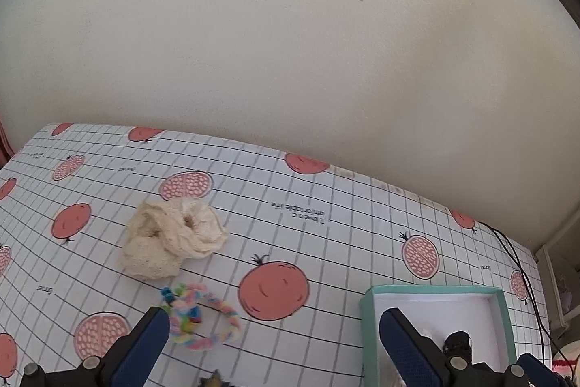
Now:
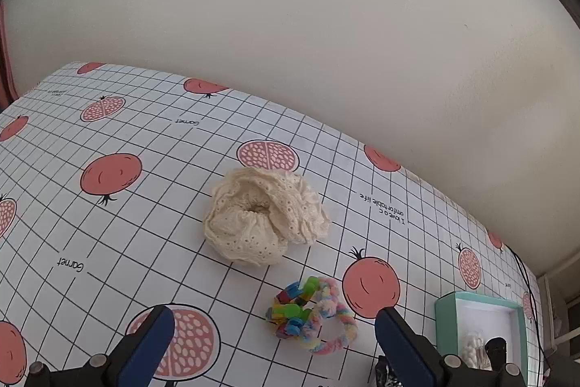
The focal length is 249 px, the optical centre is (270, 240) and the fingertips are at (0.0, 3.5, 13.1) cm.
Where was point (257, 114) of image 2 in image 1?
[184, 149]
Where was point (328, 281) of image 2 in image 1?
[194, 285]
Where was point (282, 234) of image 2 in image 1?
[171, 251]
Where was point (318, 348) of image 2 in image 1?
[189, 343]
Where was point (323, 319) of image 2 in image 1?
[178, 316]
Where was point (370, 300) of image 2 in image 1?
[269, 303]
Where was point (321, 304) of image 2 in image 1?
[173, 304]
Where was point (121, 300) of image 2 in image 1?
[73, 312]
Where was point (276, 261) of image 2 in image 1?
[170, 273]
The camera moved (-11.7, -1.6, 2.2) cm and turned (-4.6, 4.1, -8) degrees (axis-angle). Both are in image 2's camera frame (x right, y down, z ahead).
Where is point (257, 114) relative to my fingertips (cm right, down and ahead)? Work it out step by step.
Same point in image 1: (184, 149)
Lens distortion: too large to triangulate
Estimated depth ≈ 30.1 cm
Right of the camera ≈ -1.7 cm
Down from the camera ≈ -16.7 cm
Offset = (right, down, depth) - fingertips = (-1.7, -16.7, 30.1) - (0.0, 3.5, 13.1) = (-1.7, -20.2, 17.0) cm
Is that point where the fingertips would close? no
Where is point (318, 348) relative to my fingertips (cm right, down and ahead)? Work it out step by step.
Same point in image 1: (189, 343)
Lens distortion: too large to triangulate
Estimated depth ≈ 15.4 cm
Right of the camera ≈ 3.2 cm
Down from the camera ≈ 7.2 cm
Offset = (right, down, depth) - fingertips = (3.2, 7.2, 15.4) - (0.0, 3.5, 13.1) = (3.2, 3.7, 2.3) cm
Is that point where the fingertips would close? no
